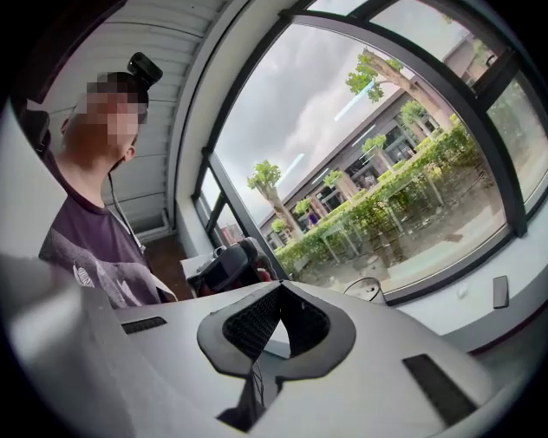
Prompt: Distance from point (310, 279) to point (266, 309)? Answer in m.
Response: 1.085m

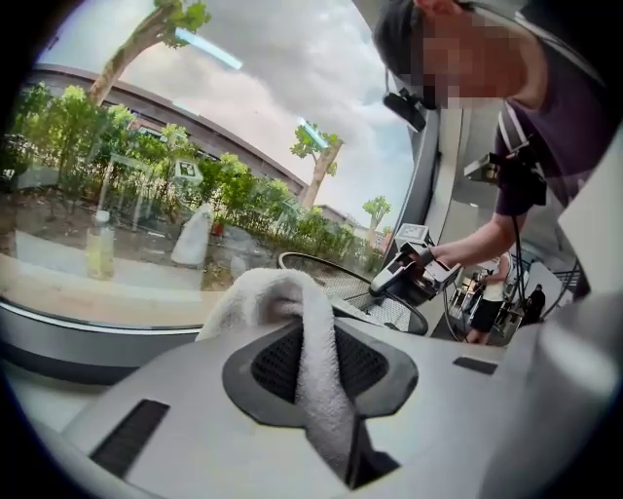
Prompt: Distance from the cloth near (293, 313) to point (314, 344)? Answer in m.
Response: 0.027m

